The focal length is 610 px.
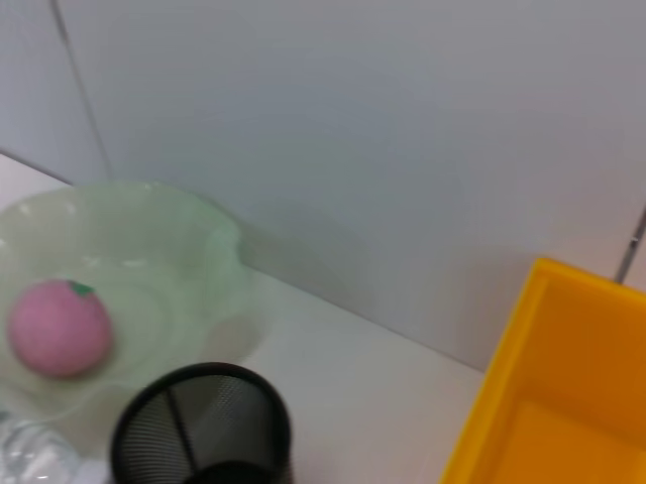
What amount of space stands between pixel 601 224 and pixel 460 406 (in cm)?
16.1

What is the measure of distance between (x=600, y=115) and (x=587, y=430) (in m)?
0.216

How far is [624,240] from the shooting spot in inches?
12.30

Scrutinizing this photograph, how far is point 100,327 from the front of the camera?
0.413 meters

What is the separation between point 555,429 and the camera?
394mm

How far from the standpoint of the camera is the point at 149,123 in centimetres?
46.2

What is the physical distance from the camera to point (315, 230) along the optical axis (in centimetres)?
43.4

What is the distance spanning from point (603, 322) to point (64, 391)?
1.121ft

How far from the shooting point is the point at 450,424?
1.312ft

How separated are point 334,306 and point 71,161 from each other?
0.936 feet

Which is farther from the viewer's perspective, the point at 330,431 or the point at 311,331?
the point at 311,331

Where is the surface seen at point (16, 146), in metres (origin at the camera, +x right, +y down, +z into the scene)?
(-0.308, -0.095, 0.606)

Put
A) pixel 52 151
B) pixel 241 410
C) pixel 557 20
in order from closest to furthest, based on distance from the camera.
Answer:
pixel 557 20 < pixel 241 410 < pixel 52 151

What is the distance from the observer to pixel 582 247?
327 mm

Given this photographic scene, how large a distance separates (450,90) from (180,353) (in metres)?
0.260

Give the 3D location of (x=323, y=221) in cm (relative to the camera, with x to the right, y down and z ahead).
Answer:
(-0.5, -1.5, 42.3)

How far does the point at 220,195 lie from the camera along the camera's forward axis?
46.9cm

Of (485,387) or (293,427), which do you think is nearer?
(485,387)

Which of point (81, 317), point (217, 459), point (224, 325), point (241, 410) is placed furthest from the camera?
point (224, 325)

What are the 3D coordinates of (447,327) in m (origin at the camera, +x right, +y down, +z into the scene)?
(0.081, 0.058, 0.420)

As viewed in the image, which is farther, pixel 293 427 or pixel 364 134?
pixel 293 427

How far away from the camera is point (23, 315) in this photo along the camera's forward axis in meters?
0.396

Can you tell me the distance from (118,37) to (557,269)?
1.053ft
